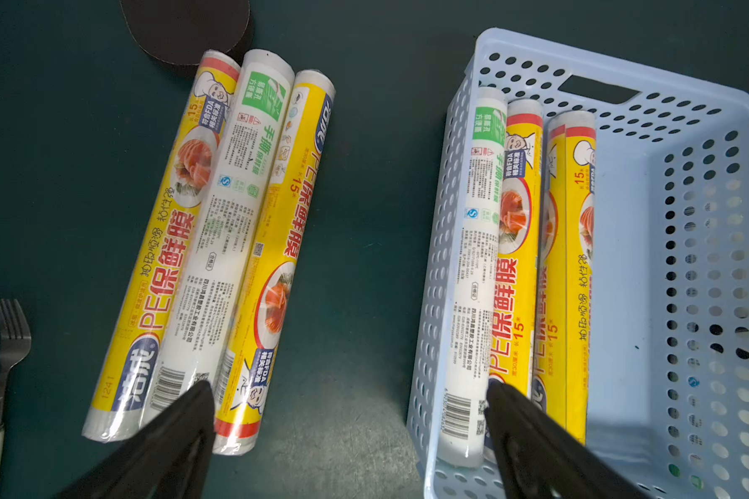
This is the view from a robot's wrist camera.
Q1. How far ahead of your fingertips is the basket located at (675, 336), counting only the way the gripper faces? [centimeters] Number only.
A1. 13.5

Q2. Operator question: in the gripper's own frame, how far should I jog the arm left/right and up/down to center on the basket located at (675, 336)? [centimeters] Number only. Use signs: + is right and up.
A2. [30.1, -10.5]

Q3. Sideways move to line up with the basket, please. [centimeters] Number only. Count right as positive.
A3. 30.1

